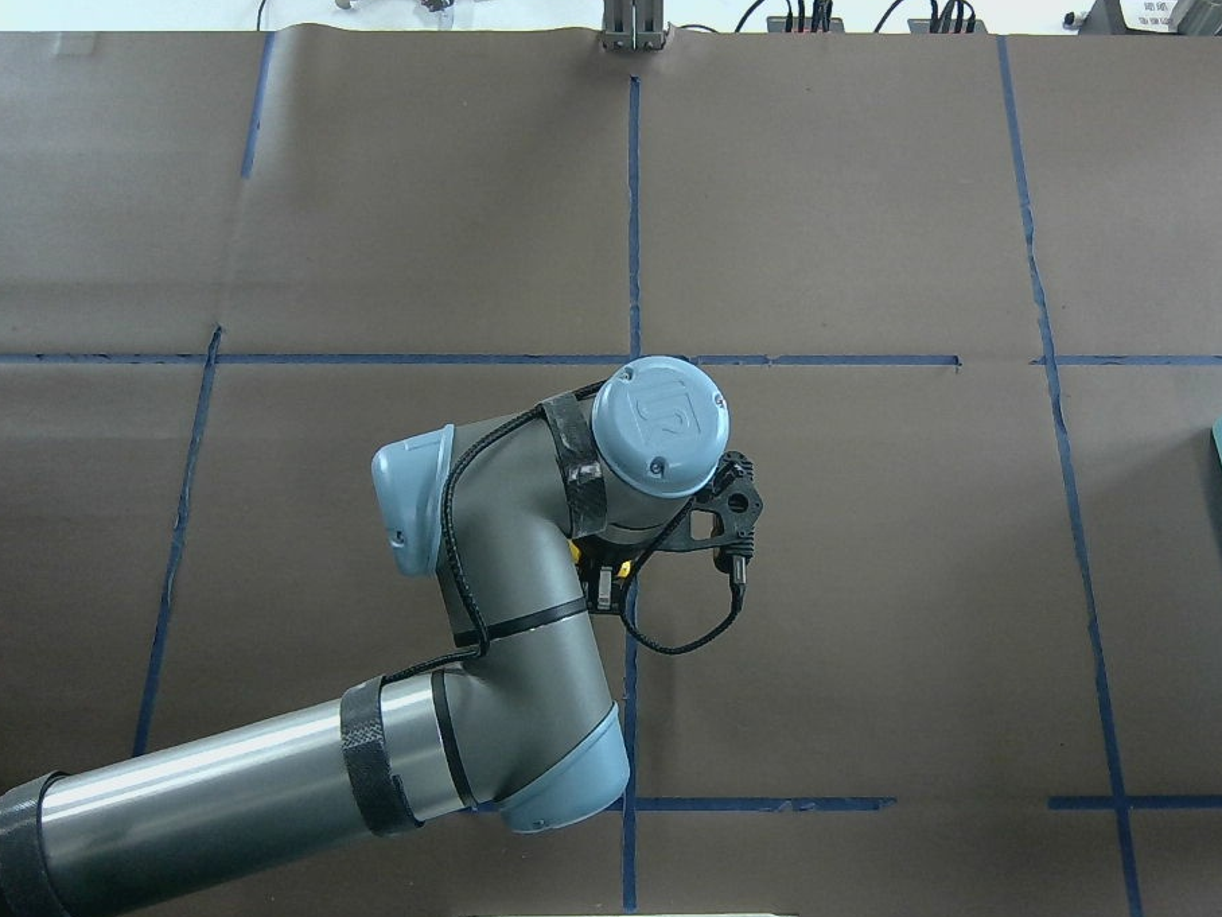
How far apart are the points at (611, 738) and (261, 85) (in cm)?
84.5
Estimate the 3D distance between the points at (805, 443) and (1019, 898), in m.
0.409
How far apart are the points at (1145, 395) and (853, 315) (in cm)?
28.4
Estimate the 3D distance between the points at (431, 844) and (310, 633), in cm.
20.3
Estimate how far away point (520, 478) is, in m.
0.499
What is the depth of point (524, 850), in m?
0.741
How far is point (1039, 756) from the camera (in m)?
0.772
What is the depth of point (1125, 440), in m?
0.867
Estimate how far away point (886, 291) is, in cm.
92.9
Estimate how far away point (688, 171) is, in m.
0.976
